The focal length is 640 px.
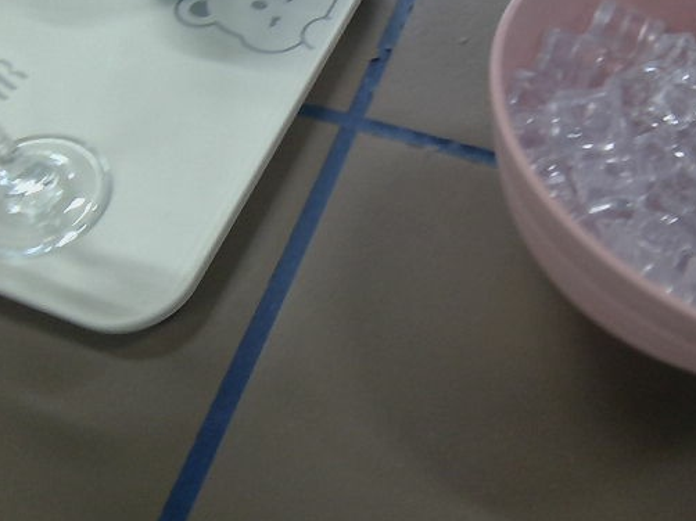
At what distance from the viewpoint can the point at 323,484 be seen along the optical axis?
254mm

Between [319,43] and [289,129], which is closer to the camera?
[289,129]

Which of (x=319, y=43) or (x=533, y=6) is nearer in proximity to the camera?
(x=533, y=6)

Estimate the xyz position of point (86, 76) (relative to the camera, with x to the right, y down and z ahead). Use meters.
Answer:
(-0.140, -0.099, 0.349)

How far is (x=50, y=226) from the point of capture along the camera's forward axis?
309 millimetres

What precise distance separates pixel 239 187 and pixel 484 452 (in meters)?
0.162

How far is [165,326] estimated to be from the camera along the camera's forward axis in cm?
28.0

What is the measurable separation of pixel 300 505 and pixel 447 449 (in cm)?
6.1

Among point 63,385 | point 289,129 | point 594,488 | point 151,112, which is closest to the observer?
point 594,488

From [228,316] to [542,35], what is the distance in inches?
6.96

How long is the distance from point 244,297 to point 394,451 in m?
0.089

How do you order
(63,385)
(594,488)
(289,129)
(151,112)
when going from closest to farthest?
1. (594,488)
2. (63,385)
3. (289,129)
4. (151,112)

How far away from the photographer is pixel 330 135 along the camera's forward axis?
1.038ft

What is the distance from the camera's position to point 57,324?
28.2 centimetres

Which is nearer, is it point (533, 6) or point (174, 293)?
point (533, 6)

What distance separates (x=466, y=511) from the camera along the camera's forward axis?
0.248m

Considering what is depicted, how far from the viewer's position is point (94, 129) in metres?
0.332

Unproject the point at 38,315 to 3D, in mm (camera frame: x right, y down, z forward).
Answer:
(-134, 24, 285)

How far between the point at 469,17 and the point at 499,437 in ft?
0.728

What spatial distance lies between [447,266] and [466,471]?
8.5 cm

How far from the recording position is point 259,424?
265 mm

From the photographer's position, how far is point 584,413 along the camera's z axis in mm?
256

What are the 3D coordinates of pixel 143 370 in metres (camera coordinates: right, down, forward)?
(-0.084, 0.045, 0.271)
